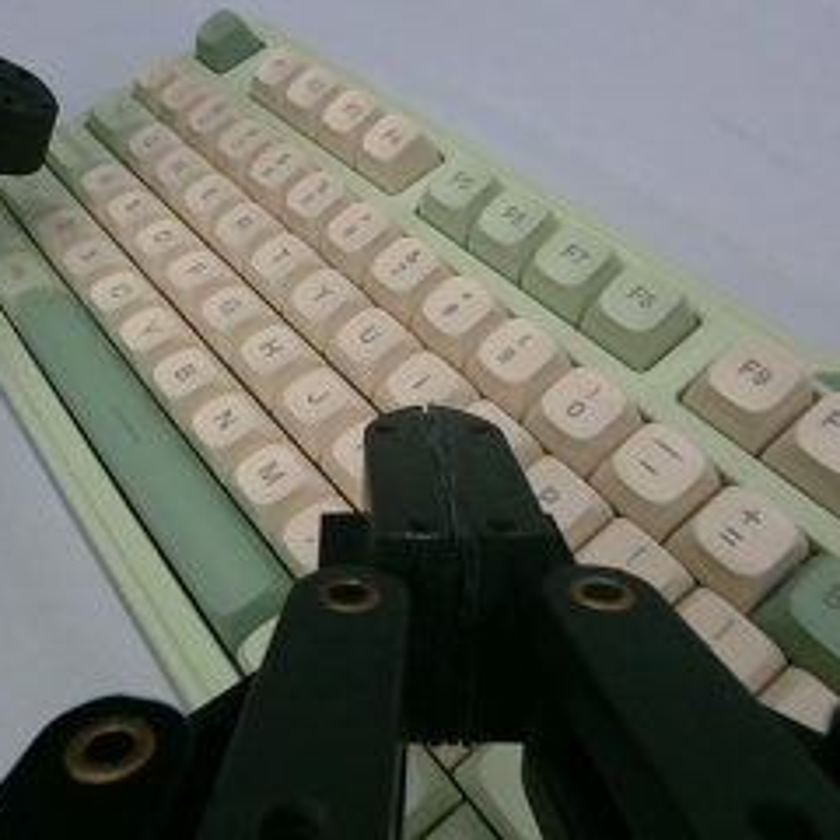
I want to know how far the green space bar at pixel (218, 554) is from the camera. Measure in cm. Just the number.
15.4
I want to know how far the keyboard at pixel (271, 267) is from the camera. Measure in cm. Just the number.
19.6
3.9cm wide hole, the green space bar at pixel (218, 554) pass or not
yes
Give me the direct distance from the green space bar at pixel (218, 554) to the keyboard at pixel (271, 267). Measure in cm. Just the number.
7.8
